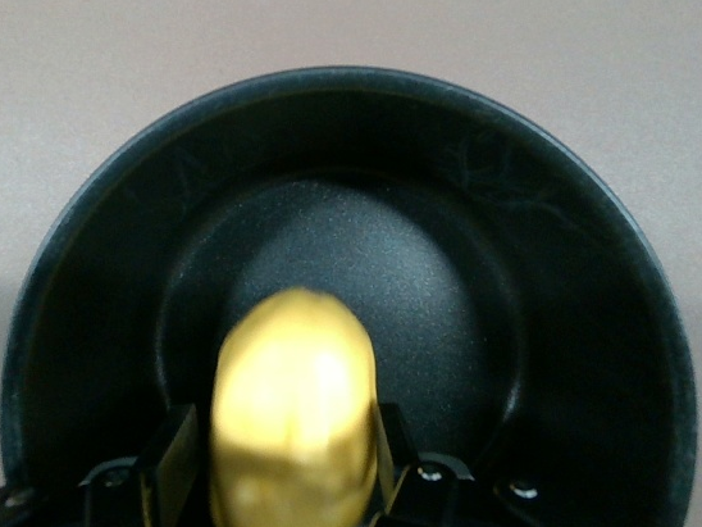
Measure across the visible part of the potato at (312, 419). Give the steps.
Actual span ≈ 5.0 cm
Endpoints: (209, 419), (379, 419)
Span in the image = 379 − 209 = 170 px
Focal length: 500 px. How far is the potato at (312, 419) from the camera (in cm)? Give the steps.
Depth = focal length × actual span ÷ span in the image = 500 × 5.0 ÷ 170 = 14.7 cm
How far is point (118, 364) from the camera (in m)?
0.18
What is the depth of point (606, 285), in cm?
13.8
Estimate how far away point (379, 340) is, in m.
0.21
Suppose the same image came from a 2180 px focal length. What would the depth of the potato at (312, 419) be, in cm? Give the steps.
Depth = focal length × actual span ÷ span in the image = 2180 × 5.0 ÷ 170 = 64.1 cm
